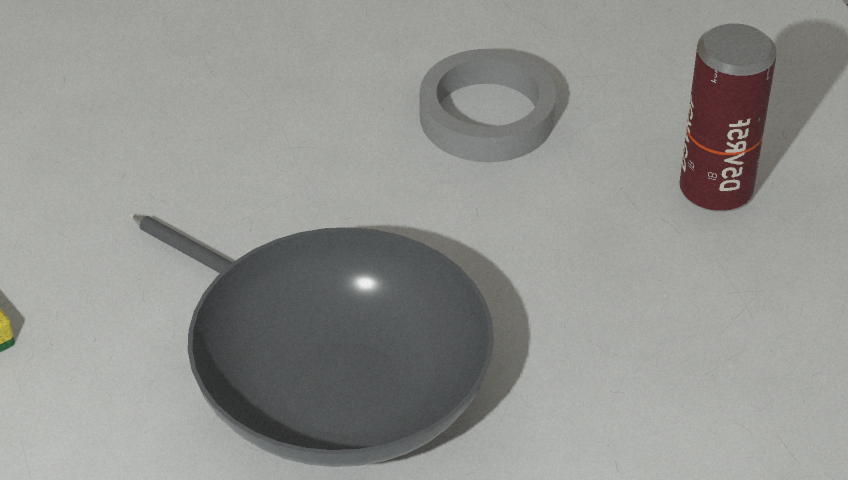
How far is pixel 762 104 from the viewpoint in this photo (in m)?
1.315

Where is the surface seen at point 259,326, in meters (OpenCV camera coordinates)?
(-0.108, 0.057, 1.280)

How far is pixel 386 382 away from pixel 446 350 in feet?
0.145

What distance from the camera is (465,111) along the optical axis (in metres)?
1.457

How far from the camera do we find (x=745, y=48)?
51.16 inches

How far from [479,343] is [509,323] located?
0.068 m

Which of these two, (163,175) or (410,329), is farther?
(163,175)

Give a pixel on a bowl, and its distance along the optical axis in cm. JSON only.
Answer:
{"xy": [340, 345], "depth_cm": 128.4}

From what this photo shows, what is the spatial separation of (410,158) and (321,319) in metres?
0.178

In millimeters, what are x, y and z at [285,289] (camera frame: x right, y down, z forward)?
(-92, 33, 1293)

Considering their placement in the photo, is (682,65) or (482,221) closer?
(482,221)

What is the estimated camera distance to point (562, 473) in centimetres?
121.4

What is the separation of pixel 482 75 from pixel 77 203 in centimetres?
32.0

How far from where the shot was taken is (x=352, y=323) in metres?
1.296

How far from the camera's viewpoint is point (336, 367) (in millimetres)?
1271

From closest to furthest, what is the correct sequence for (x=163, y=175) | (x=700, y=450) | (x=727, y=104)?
1. (x=700, y=450)
2. (x=727, y=104)
3. (x=163, y=175)

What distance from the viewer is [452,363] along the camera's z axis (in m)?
1.256

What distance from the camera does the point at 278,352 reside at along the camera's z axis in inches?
50.31
